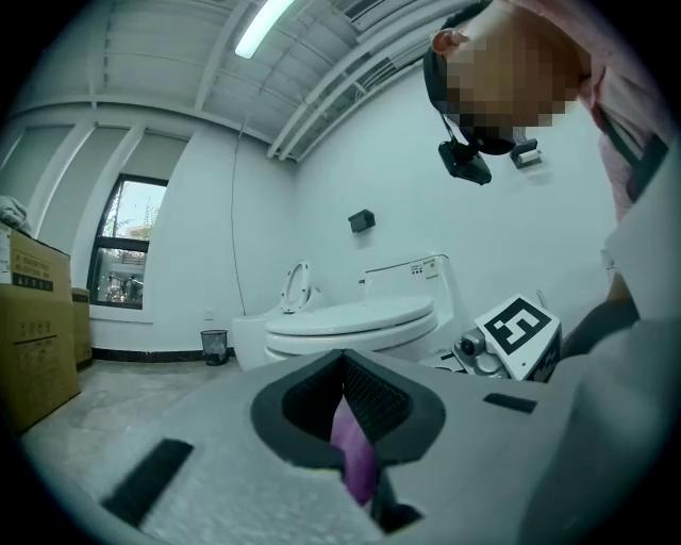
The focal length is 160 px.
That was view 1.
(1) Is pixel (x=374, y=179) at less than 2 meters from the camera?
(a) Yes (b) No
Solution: a
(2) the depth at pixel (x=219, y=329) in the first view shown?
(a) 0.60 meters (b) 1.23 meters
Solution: b
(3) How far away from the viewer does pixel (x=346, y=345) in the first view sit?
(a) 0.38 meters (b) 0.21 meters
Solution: b
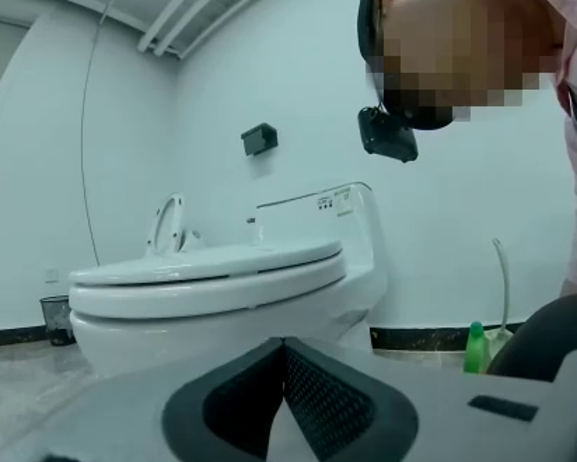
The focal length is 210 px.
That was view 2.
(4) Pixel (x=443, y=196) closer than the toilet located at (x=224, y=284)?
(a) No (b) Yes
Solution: a
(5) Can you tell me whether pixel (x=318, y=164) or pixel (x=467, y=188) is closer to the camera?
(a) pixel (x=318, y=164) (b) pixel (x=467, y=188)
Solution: b
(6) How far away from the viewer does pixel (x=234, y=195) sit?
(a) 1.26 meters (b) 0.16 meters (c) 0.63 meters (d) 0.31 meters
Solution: a
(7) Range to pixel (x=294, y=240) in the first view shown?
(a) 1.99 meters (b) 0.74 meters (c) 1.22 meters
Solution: a
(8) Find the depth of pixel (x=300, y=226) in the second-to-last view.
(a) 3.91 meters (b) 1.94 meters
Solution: b
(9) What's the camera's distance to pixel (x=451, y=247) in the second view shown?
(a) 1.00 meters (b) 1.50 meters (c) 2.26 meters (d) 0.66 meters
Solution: d
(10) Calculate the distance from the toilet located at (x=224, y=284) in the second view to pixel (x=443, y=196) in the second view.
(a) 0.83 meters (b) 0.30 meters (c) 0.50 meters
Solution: a
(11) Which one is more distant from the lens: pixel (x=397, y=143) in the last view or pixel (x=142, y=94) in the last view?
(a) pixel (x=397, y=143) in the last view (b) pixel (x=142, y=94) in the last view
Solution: b
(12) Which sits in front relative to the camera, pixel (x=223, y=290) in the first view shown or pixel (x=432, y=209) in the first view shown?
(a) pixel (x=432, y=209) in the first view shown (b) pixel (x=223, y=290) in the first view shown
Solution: a
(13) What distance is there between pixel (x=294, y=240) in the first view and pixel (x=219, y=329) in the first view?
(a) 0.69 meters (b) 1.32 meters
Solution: b
